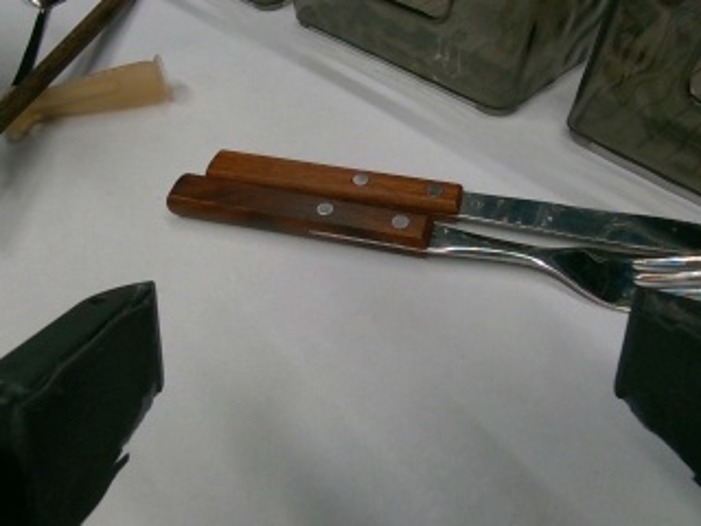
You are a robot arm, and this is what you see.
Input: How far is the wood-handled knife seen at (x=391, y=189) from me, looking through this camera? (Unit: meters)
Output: About 0.168 m
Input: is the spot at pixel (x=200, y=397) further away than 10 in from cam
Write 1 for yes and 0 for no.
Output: 0
